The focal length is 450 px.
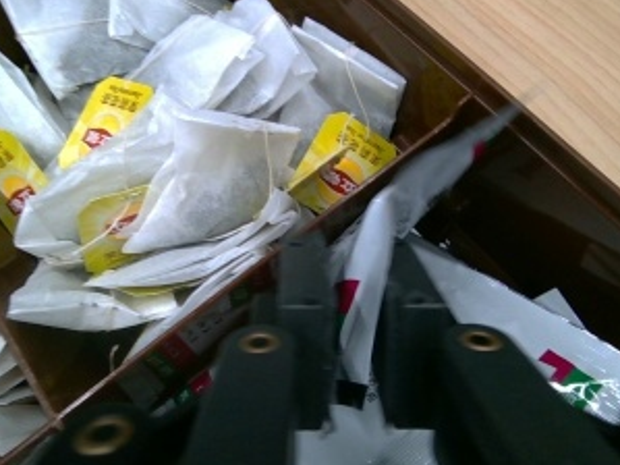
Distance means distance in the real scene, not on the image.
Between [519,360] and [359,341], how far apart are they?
0.029 m

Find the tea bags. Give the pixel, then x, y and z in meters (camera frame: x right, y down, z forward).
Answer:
(198, 175), at (-0.030, -0.015, 0.121)

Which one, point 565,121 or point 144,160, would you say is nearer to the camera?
point 144,160

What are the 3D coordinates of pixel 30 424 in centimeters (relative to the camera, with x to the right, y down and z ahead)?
(-6.1, 4.2, 9.7)

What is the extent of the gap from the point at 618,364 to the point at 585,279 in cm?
2.3

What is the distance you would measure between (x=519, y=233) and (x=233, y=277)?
84 millimetres

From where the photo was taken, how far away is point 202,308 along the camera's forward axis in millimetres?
103

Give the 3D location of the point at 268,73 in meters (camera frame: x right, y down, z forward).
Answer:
(-0.012, -0.045, 0.129)

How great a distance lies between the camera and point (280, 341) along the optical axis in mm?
67

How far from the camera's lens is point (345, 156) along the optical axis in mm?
143

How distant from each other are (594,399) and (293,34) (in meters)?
0.122

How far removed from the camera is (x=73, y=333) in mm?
116

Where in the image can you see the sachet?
[374,262]

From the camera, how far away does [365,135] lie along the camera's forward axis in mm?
144

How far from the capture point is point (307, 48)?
0.137 metres

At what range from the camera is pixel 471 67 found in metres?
0.114

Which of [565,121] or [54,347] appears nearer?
[54,347]

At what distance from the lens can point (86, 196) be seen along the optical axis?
0.369ft
